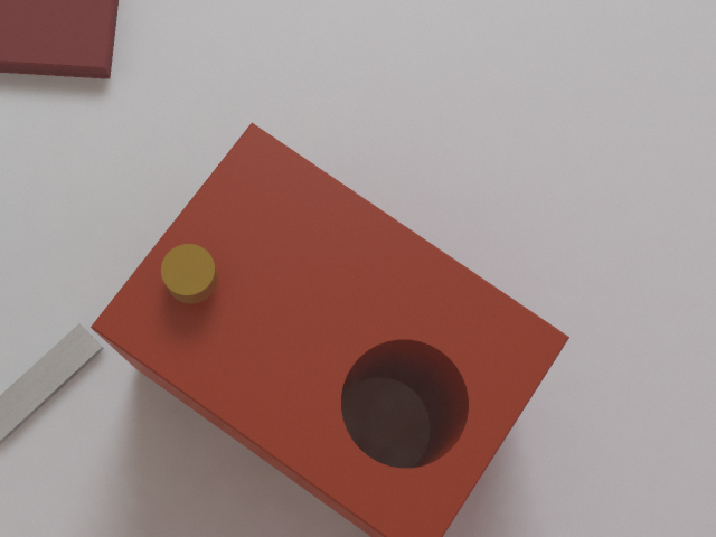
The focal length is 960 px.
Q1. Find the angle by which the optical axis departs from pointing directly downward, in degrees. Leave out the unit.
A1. 15

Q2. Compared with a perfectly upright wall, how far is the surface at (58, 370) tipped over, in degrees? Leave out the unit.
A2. 90

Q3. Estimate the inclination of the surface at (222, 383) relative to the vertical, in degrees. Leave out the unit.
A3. 90

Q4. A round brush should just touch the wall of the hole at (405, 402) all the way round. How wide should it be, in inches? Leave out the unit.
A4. 1.3

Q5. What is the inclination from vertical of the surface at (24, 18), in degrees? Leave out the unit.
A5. 90

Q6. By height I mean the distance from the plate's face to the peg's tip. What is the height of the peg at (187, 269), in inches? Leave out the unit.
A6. 0.4

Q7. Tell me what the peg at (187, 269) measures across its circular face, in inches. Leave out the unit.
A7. 0.5

